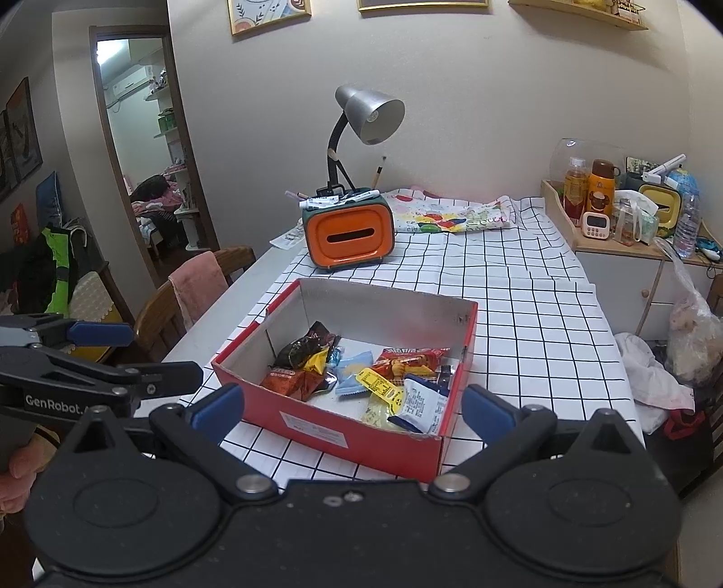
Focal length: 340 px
- farther object (the surface at (x=67, y=302) | the surface at (x=266, y=123)): The surface at (x=67, y=302).
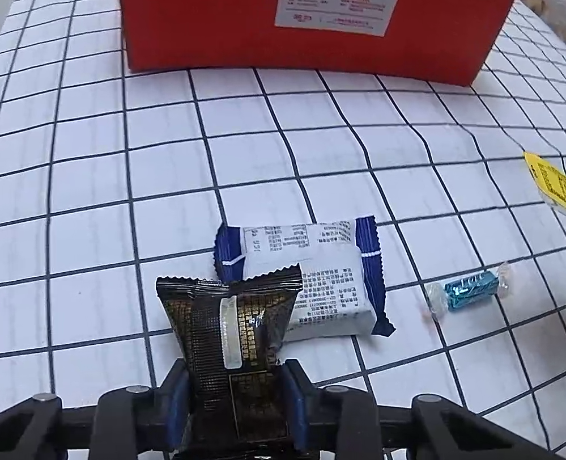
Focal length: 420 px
- farther object (the surface at (x=319, y=406) | the surface at (x=268, y=58)): The surface at (x=268, y=58).
